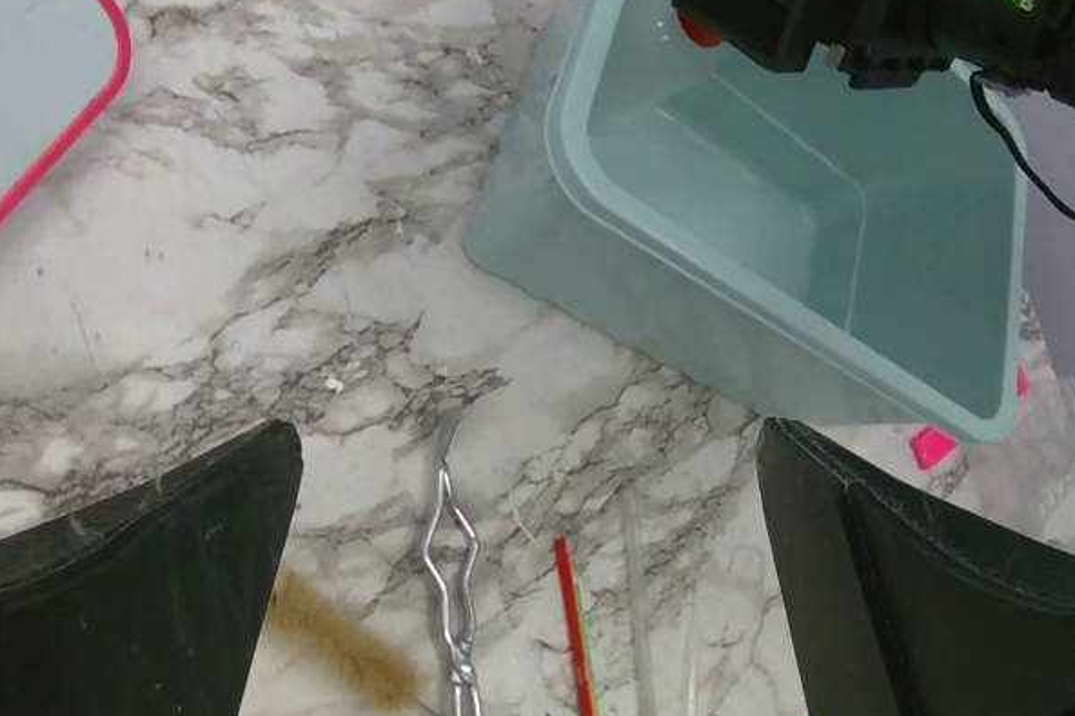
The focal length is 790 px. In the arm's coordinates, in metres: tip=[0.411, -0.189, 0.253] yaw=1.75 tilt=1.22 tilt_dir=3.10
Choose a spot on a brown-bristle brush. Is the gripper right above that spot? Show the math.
Brown-bristle brush: pixel (340, 658)
Going straight down, the gripper lands at: (266, 512)
Error right in the image ~ 0.037 m
Error up in the image ~ -0.062 m
Image right, in the arm's axes = (cos(yaw), sin(yaw)) = (cos(1.75), sin(1.75)) = (-0.178, 0.984)
Image up, in the arm's axes = (-sin(yaw), cos(yaw)) = (-0.984, -0.178)
Move = error right * image right + error up * image up = 0.037 * (-0.178, 0.984) + (-0.062) * (-0.984, -0.178) = (0.054, 0.047) m
Goal = tip + move = (0.411, -0.189) + (0.054, 0.047) = (0.465, -0.142) m
Length of the move = sqrt(0.054**2 + 0.047**2) = 0.072 m
Lined up (within 0.02 m)? 0.072 >= 0.02, so no
